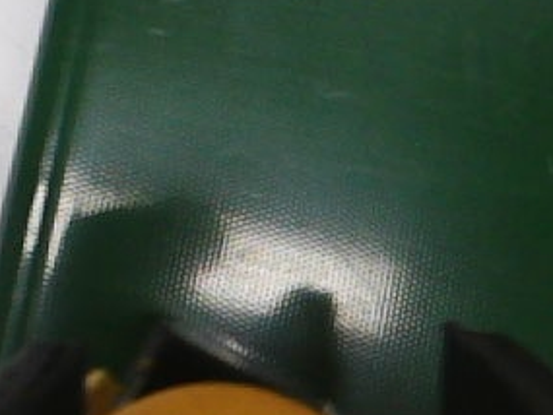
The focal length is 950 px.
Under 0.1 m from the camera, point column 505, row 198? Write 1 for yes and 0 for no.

0

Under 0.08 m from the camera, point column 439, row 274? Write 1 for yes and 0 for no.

0

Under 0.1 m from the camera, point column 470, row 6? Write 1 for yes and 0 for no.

0

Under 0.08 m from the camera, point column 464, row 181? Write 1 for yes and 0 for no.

0

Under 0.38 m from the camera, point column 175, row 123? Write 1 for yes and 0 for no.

1

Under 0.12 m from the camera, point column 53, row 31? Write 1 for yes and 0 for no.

0

